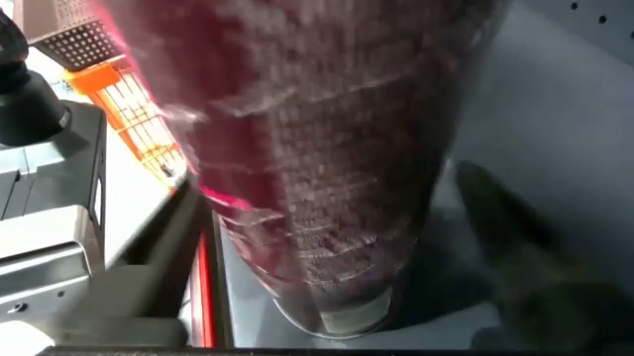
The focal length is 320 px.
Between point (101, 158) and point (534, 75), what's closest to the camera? point (534, 75)
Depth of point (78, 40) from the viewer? 53.3cm
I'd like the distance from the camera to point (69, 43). 52.7cm
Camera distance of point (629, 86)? 23.2cm
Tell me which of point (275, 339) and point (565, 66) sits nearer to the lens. point (275, 339)
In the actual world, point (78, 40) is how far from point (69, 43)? 1.4cm
